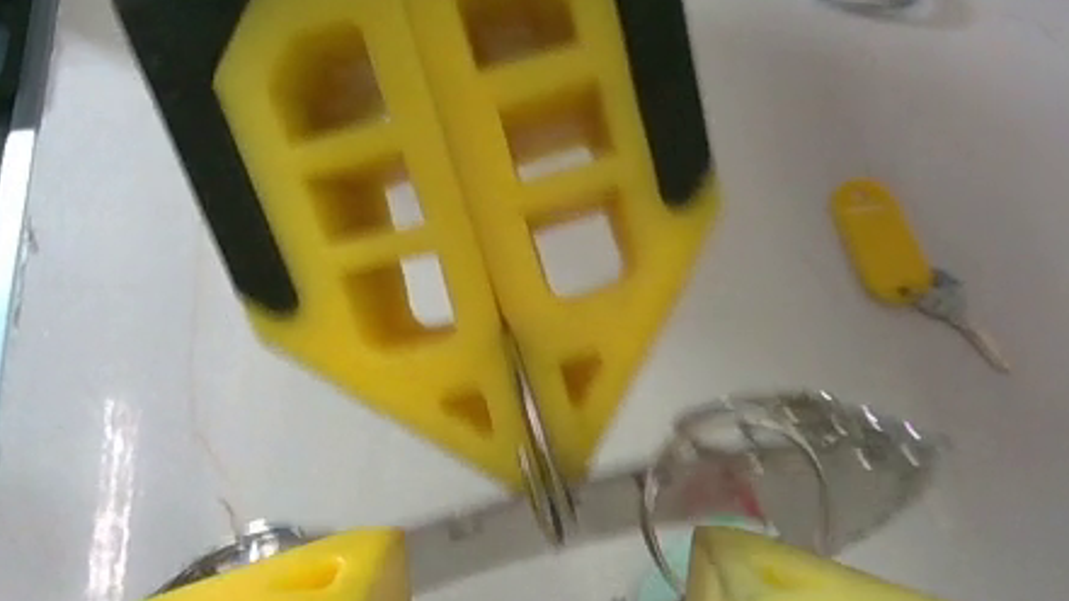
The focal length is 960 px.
Input: How far off is the yellow key from whoever took this picture?
Output: 30.0 centimeters
Input: Please tell me how long the yellow key is.
Output: 4.6 centimeters
